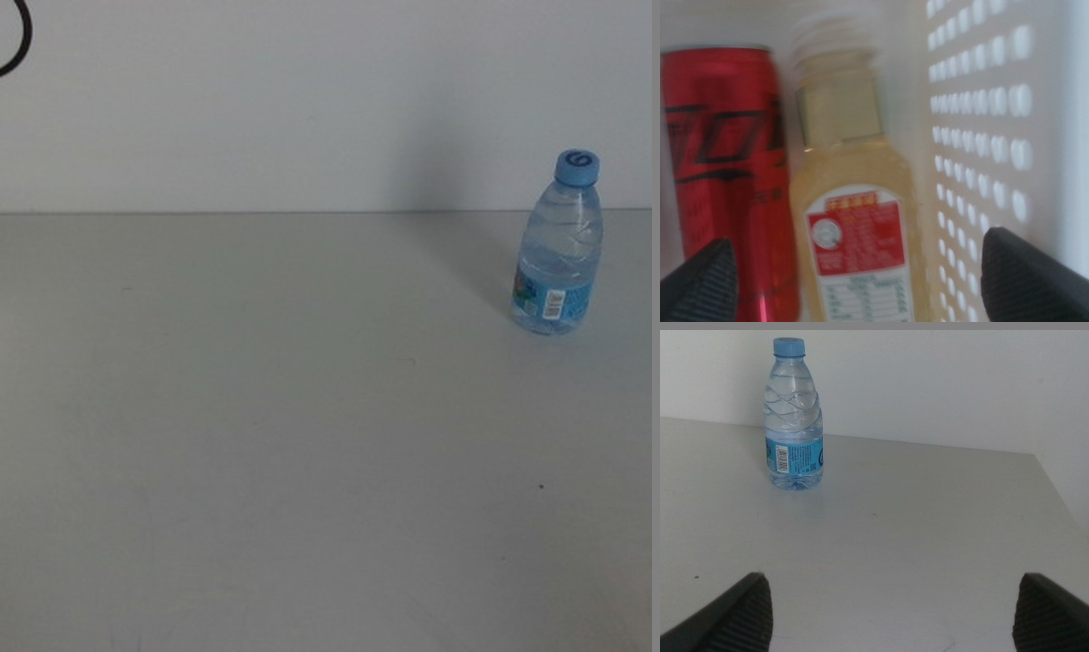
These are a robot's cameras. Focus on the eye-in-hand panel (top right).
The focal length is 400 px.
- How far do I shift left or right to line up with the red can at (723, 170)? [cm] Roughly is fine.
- Best guess: 6 centimetres to the left.
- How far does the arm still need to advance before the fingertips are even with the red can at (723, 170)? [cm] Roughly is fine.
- Approx. 6 centimetres.
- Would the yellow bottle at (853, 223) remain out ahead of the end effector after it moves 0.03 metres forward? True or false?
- true
